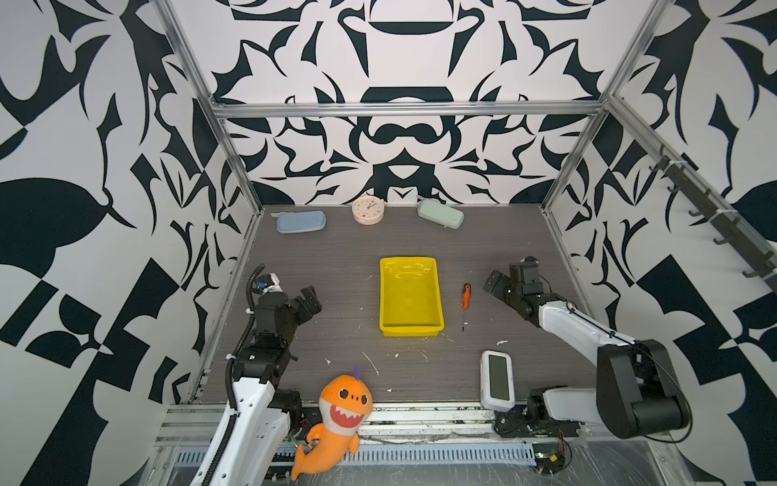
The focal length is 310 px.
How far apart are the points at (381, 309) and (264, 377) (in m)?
0.402
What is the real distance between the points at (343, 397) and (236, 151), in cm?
88.2
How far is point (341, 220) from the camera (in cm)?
119.0
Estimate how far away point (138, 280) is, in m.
0.693
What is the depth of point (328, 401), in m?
0.710
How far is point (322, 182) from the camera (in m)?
1.196
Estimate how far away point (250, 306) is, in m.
0.578
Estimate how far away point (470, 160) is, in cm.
113.4
